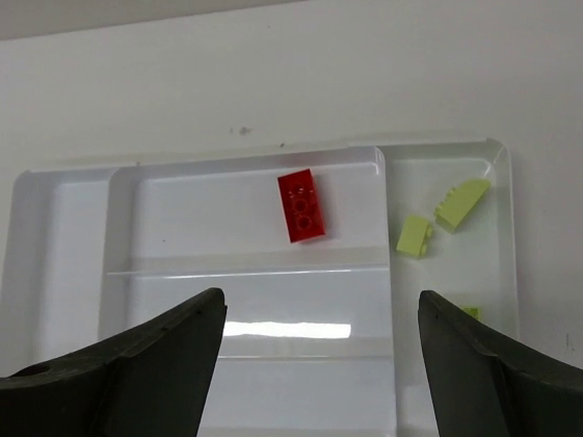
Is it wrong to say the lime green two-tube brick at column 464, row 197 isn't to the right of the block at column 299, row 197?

yes

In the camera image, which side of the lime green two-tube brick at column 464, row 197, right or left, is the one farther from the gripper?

right

